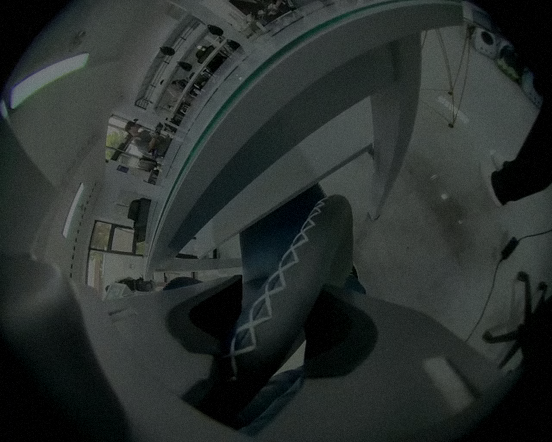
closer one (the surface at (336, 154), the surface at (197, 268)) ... surface at (336, 154)
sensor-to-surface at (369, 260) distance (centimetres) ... 58.4
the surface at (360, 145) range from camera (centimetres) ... 18.8
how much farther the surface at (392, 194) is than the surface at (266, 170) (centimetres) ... 23.8
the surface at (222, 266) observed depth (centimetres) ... 56.6
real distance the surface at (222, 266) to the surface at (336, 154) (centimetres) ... 60.6
